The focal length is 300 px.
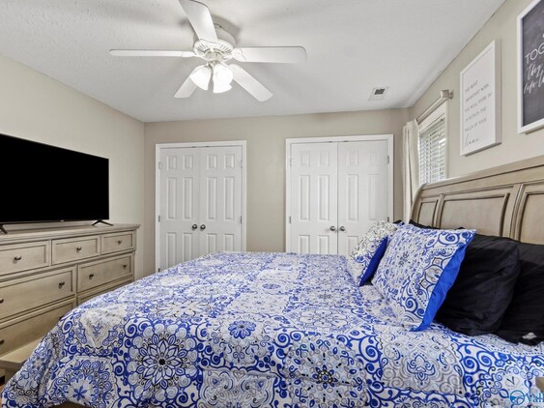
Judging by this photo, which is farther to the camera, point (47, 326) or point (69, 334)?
point (47, 326)

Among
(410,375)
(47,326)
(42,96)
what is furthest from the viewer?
(42,96)

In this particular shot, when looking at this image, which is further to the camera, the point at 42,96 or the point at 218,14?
the point at 42,96

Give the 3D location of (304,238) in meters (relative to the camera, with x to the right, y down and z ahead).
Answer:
(0.44, 0.47, 4.10)

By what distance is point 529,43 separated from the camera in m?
1.62

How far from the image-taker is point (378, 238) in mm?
2008

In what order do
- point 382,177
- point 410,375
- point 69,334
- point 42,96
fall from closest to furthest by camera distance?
point 410,375, point 69,334, point 42,96, point 382,177

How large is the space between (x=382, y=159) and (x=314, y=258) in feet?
6.51

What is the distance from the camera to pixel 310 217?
409 centimetres

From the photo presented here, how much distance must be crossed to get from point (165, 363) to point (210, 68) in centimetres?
194

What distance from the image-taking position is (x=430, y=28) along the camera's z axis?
7.19 ft

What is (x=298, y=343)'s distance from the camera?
1.12 metres

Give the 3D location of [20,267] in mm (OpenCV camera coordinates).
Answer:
(-1866, 470, 2128)

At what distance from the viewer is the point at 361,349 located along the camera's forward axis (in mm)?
1077

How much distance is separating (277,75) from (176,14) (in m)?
1.19

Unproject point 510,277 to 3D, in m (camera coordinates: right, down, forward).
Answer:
(0.88, 0.27, 1.15)

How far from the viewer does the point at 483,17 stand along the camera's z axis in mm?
2066

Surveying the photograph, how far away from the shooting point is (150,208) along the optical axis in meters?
4.43

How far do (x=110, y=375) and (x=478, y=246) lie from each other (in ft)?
5.35

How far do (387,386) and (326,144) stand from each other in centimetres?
337

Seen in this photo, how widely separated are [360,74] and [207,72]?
1556 millimetres

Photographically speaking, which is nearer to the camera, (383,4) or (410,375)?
(410,375)

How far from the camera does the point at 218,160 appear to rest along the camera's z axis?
4.29 m
